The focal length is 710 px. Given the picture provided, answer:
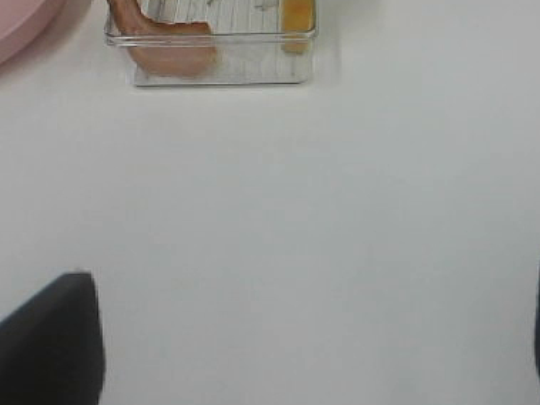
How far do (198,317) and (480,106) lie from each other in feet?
0.722

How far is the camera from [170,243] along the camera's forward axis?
1.332ft

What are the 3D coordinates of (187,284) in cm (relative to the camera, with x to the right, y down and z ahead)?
(-4.4, 4.3, 39.1)

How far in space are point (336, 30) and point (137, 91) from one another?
0.478 feet

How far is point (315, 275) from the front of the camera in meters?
0.388

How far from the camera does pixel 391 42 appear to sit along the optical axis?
48.5cm

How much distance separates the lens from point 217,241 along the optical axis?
15.91 inches

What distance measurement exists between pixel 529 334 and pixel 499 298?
23mm

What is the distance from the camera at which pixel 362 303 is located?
377 millimetres

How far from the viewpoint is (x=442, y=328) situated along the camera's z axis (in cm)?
36.6

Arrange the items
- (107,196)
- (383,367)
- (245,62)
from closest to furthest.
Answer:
(383,367)
(107,196)
(245,62)

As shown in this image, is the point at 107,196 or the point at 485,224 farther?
the point at 107,196

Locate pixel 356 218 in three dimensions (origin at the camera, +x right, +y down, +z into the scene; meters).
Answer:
(0.049, 0.009, 0.406)

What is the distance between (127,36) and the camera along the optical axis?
1.446ft

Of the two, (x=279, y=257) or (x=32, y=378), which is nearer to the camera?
(x=32, y=378)

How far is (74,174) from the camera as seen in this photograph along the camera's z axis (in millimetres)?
438

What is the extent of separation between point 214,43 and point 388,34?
0.130m

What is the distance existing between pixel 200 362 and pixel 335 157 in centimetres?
14.5

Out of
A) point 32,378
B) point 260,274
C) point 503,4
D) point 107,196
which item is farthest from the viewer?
point 503,4

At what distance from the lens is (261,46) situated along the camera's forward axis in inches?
17.58

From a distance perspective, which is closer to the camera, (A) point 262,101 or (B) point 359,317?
(B) point 359,317

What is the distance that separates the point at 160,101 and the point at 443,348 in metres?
0.236

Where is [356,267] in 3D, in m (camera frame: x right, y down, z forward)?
(0.047, 0.035, 0.388)
